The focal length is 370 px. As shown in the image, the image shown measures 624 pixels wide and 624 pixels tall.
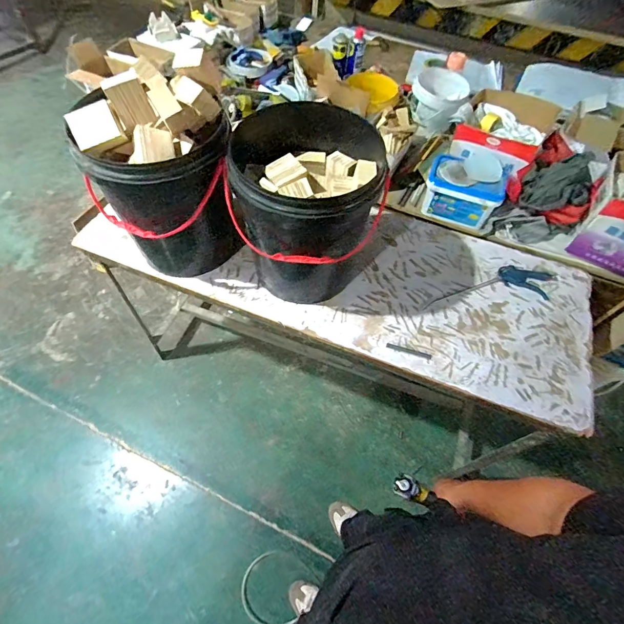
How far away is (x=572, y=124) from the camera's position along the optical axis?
1478mm

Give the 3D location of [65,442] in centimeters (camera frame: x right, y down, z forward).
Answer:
(-109.9, 58.2, 164.6)

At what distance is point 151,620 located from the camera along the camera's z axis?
1333mm

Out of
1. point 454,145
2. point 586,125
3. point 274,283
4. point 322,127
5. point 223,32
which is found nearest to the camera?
point 322,127

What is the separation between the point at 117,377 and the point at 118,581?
2.763 feet

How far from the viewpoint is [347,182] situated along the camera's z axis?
2.845 ft

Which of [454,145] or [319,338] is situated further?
[454,145]

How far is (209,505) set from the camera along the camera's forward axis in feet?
4.91

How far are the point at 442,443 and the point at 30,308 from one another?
226.4cm

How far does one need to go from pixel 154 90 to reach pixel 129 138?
0.11m

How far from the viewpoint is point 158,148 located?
2.405 feet

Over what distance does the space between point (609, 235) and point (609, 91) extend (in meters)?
1.25

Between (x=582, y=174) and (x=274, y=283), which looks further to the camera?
(x=582, y=174)

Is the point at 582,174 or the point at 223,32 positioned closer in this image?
the point at 582,174

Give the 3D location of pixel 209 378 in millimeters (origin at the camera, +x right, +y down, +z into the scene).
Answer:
(-521, 338, 1879)

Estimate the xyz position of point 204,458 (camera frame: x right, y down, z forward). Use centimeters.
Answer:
(-47.4, 64.3, 162.1)

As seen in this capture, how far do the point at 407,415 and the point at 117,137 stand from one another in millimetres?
1456

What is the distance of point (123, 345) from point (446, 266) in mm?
1626

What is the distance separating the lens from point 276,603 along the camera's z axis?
134.3 centimetres

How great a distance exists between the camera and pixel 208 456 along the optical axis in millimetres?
1624

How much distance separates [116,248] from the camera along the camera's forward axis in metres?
1.10

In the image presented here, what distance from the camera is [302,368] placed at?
187.1cm

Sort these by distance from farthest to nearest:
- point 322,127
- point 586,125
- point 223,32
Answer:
point 223,32 > point 586,125 > point 322,127
